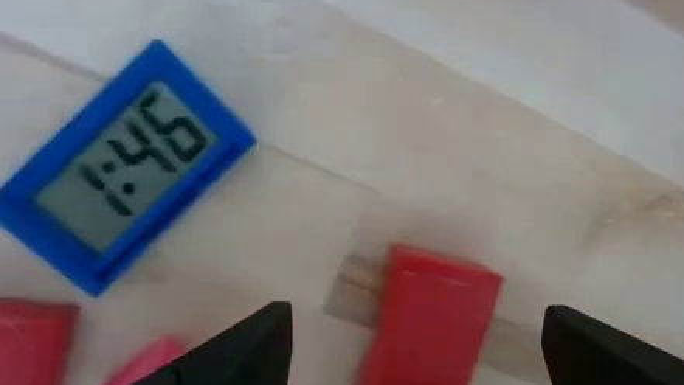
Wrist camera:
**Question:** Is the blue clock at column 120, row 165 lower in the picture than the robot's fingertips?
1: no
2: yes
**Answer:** 1

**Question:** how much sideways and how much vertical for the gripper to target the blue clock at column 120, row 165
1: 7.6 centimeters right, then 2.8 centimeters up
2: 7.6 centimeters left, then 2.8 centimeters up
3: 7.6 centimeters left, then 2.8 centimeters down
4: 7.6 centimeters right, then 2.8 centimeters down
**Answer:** 2

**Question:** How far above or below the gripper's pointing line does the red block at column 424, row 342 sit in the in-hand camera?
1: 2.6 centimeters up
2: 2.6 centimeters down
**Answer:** 2

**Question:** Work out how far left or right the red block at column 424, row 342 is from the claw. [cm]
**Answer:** 0.5 centimeters right

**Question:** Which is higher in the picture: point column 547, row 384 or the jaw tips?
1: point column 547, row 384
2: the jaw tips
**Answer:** 2

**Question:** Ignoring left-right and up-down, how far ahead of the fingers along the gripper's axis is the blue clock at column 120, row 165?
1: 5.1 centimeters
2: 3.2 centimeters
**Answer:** 2

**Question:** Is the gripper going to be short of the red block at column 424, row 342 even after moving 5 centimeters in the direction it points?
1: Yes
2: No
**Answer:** 2

